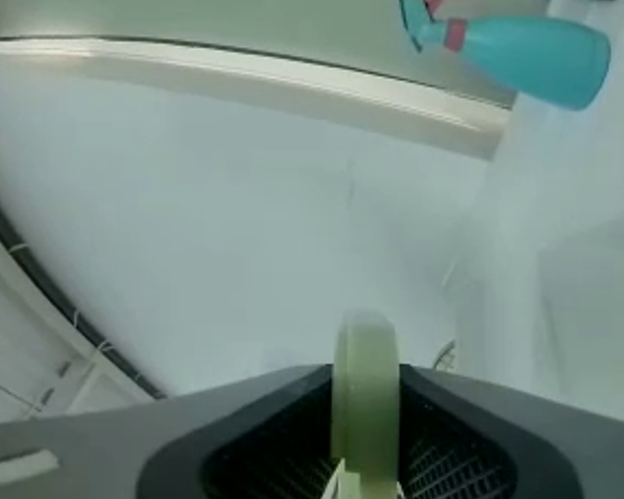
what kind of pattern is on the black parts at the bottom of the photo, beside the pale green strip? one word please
grid
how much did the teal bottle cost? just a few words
can't tell from the photo
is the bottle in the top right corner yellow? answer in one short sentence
no, it's teal.
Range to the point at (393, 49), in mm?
456
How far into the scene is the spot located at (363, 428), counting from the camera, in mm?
94
